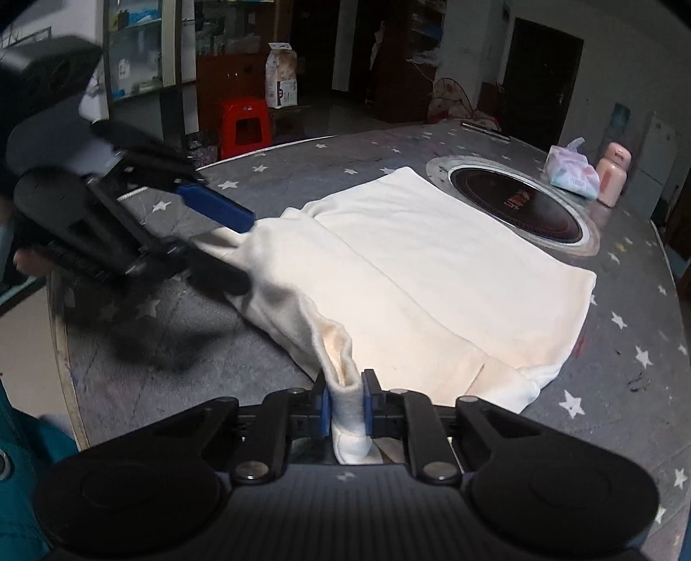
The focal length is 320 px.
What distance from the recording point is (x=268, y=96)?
1866 mm

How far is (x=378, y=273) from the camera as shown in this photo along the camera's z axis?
23.7 centimetres

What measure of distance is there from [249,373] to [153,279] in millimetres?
85

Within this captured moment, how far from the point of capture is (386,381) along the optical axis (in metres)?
0.178

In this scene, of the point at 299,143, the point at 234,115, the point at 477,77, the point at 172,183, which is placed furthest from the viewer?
the point at 477,77

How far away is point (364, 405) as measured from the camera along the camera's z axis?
10.9cm

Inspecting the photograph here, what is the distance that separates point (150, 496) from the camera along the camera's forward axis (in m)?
0.042

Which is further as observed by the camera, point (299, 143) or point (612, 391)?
point (299, 143)

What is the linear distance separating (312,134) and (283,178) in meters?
2.754

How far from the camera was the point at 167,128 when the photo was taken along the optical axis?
58.16 inches

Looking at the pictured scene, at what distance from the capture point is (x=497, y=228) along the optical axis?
1.097 ft

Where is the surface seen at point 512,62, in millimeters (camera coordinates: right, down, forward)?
(2413, -3384, 3196)

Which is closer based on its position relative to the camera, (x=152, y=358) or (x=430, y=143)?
(x=152, y=358)

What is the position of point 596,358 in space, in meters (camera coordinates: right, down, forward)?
(0.223, 0.053, 0.216)

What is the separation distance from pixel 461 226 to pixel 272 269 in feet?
0.711

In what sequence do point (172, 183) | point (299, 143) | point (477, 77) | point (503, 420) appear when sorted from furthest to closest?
1. point (477, 77)
2. point (299, 143)
3. point (172, 183)
4. point (503, 420)

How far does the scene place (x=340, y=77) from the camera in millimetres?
4093

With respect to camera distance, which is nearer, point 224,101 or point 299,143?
point 299,143

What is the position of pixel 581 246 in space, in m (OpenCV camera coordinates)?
(0.347, -0.076, 0.371)

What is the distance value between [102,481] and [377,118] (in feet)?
13.832

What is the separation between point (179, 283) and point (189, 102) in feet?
6.392

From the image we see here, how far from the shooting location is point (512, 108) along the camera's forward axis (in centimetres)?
357.2

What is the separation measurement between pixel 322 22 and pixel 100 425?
17.295 feet
